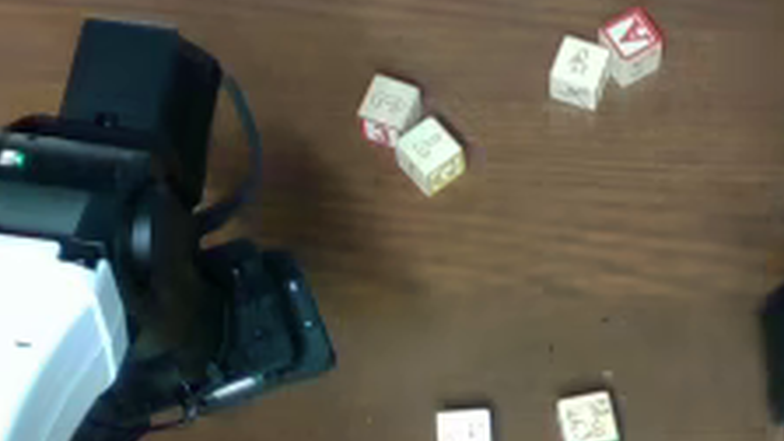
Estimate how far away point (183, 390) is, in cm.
71.6
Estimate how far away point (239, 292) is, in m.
0.73
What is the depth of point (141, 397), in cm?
72.1
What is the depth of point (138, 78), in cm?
62.3
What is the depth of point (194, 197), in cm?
65.9
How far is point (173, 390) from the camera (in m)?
0.71
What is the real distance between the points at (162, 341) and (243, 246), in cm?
9.4
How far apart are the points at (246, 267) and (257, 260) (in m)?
0.006
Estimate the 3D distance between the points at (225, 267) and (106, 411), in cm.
8.4
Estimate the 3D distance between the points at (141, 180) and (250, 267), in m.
0.17
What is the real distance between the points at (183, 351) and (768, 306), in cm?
29.6
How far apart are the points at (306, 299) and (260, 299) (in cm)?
2.7
